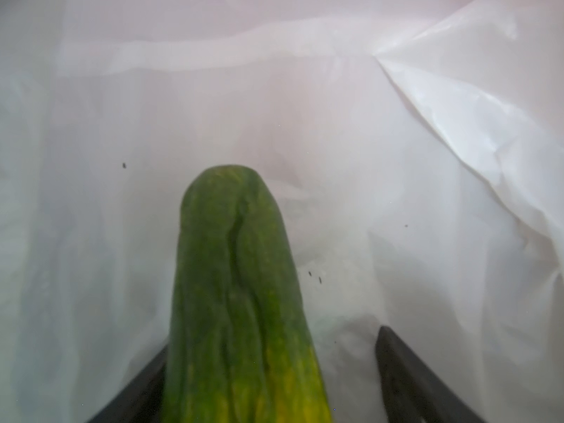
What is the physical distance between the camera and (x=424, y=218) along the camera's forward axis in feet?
0.359

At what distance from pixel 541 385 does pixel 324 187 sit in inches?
4.47

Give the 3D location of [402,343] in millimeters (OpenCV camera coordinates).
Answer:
(41, 43, 83)

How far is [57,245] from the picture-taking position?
0.113 metres

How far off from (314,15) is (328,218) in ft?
0.379

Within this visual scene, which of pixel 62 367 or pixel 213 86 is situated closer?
pixel 62 367

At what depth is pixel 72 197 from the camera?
0.118 metres

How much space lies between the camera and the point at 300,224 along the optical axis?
0.369ft

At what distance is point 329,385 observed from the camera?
9.6cm

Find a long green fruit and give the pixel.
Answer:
(235, 274)

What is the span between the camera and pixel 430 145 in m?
0.114

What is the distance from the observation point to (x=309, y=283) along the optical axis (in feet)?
0.346

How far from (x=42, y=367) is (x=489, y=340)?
185 mm

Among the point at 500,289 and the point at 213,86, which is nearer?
the point at 500,289

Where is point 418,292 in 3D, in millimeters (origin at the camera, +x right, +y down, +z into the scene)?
(59, 33, 104)

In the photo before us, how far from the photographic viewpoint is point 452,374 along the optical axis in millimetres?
97

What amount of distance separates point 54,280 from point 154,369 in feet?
0.248
